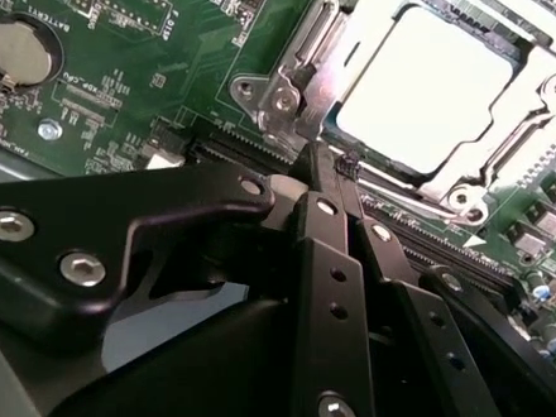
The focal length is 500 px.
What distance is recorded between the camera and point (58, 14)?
15.1 cm

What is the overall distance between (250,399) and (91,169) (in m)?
0.136

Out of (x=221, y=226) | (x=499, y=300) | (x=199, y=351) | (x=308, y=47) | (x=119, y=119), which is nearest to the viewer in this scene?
(x=199, y=351)

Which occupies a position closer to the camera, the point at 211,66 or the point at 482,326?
the point at 482,326

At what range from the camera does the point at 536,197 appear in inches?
6.95

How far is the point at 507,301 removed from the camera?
194mm

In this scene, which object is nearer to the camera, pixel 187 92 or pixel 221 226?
pixel 221 226

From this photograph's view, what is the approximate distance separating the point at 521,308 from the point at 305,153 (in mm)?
106

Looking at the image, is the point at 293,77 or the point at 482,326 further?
the point at 293,77

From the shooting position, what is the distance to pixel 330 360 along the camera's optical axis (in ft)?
0.234

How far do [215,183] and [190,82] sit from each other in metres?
0.068

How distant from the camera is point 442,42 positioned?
0.461 ft

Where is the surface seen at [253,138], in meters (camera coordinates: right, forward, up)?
(-0.008, 0.170, 0.024)

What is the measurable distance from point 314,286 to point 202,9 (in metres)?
0.100

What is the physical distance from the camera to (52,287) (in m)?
0.066

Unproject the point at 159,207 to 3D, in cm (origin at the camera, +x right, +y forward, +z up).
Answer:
(-2.1, 9.0, 0.0)

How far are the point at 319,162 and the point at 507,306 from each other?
10.6 centimetres

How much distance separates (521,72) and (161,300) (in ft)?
0.395

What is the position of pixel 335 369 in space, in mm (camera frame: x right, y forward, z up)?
(8, 70, -23)

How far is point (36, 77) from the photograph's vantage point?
0.157 metres

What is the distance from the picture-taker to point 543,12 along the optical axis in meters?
0.141

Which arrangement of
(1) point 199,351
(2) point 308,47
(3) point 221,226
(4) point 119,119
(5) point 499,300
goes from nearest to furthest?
1. (1) point 199,351
2. (3) point 221,226
3. (2) point 308,47
4. (4) point 119,119
5. (5) point 499,300

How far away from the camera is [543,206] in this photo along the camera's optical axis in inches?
6.83
